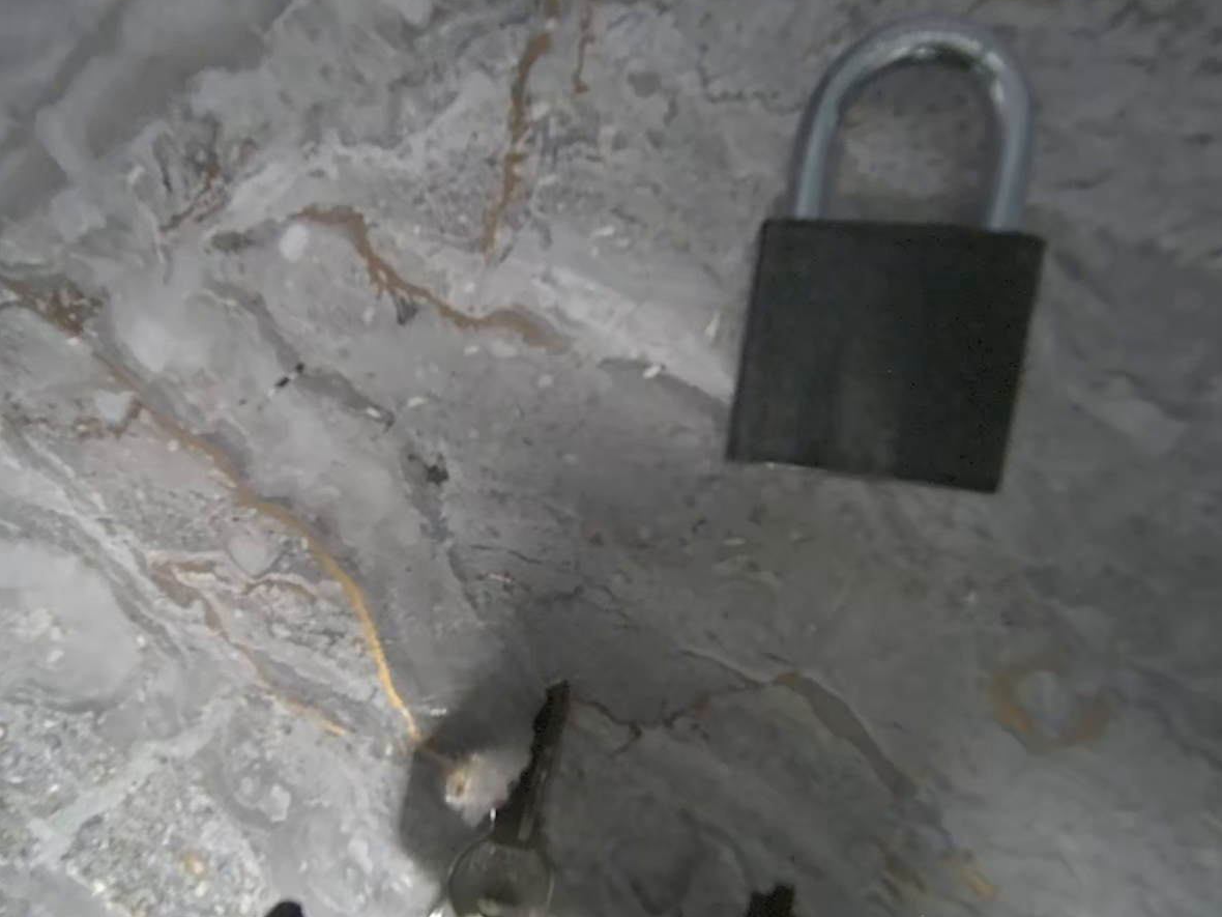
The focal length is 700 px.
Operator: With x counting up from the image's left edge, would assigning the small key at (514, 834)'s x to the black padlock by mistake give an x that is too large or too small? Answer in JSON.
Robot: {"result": "too small"}
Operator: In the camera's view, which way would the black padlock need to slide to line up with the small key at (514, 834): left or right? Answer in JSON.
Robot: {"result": "left"}
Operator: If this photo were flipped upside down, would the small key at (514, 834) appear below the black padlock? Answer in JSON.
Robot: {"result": "no"}
